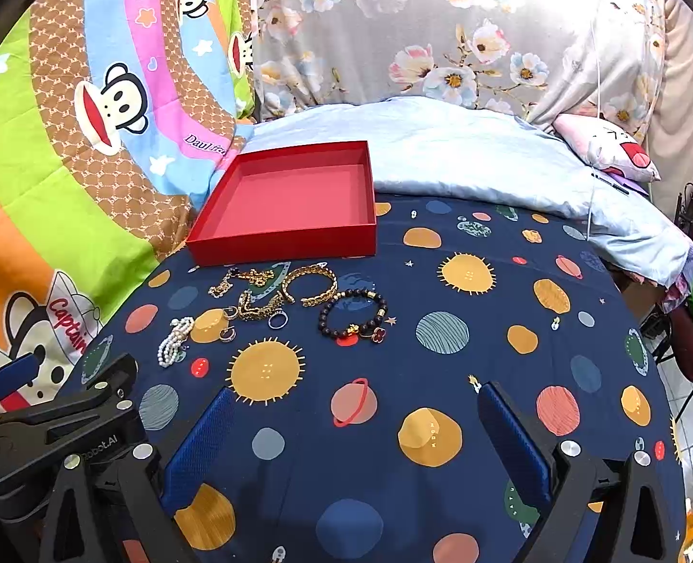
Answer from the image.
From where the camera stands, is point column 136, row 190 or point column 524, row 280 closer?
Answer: point column 524, row 280
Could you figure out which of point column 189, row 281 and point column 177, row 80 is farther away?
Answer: point column 177, row 80
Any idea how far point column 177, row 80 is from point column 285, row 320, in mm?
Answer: 726
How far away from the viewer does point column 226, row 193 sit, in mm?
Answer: 454
